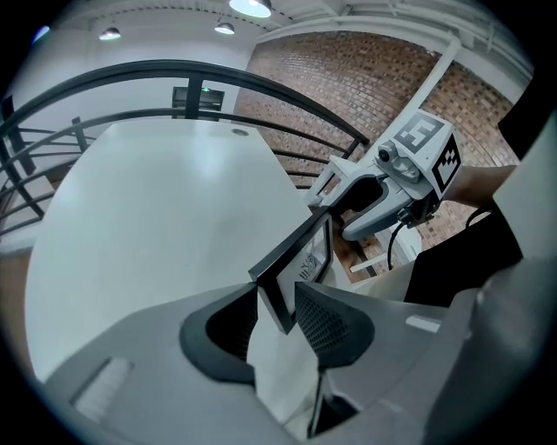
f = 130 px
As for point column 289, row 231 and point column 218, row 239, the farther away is point column 289, row 231.
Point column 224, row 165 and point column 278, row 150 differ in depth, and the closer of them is point column 224, row 165.
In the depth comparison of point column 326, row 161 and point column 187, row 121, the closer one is point column 187, row 121.
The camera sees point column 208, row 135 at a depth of 340 mm.
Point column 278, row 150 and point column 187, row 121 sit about 618 mm from each other.
